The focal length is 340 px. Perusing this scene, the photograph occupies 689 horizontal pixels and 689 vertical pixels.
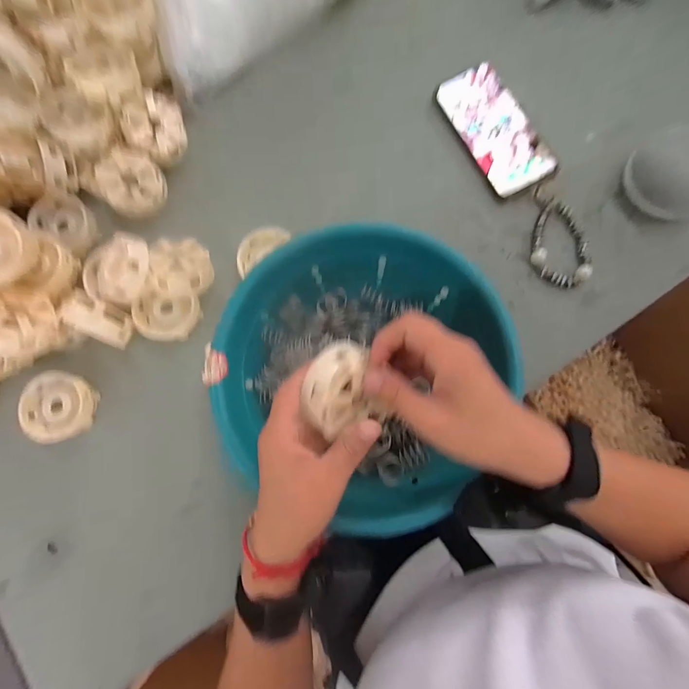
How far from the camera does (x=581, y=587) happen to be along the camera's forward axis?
234mm

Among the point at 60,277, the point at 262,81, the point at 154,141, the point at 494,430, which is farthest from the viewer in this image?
the point at 262,81

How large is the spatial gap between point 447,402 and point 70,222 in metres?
0.452

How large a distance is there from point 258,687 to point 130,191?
0.472 metres

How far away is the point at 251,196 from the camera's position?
1.566ft

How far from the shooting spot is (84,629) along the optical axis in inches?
14.11

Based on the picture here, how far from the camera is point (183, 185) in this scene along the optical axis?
0.434m

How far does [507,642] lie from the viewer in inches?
8.70

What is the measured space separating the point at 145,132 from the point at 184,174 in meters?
0.061

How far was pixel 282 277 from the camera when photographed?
0.329 metres

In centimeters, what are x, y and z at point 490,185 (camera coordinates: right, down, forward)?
(17.3, -19.0, 40.2)

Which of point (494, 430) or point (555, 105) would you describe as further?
point (555, 105)

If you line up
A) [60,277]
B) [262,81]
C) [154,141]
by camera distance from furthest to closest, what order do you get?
[262,81] → [154,141] → [60,277]

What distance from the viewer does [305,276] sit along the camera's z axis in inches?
13.60

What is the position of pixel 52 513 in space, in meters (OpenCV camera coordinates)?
(-0.323, 0.187, 0.374)

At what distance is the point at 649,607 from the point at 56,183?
0.635 meters

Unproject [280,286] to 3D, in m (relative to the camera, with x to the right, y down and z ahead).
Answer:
(-0.064, -0.057, 0.333)

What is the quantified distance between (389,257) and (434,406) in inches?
7.22

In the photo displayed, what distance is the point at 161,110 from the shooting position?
1.265 feet

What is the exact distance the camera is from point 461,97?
408mm

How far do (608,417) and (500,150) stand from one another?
0.793 metres

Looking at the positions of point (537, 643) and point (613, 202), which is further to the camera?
point (613, 202)

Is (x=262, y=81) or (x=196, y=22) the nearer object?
(x=196, y=22)
